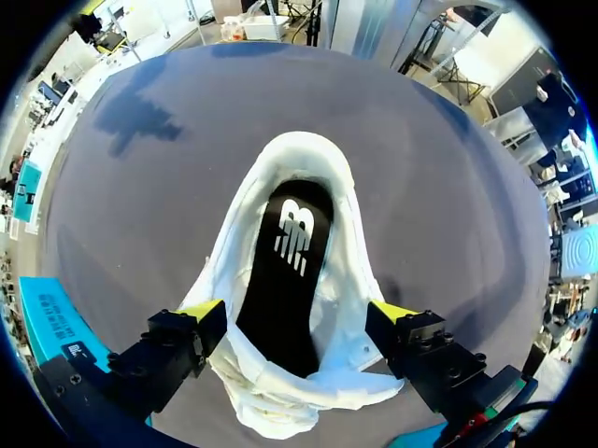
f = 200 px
Question: Camera distance of pixel (x=431, y=324)? I need it in centimeters.
Answer: 6.0 cm

Question: Pixel (x=419, y=198) is it farther from camera than pixel (x=383, y=342)? True or false?
Answer: True

Question: Can you estimate how far pixel (x=393, y=167) is from pixel (x=381, y=167)? I need it in centimeters.
Answer: 1.8 cm

Question: What is the depth value of pixel (x=381, y=167)? I need it in centimeters.
Answer: 21.7 cm

Question: How far from pixel (x=435, y=95) is pixel (x=383, y=342)? I need it in centimeters.
Answer: 43.5 cm

Question: Estimate the camera's range to pixel (x=219, y=186). I need it in centimeters.
Answer: 20.9 cm

Question: From where the camera stands, is pixel (x=393, y=167) or pixel (x=435, y=95) closer?
Answer: Pixel (x=393, y=167)

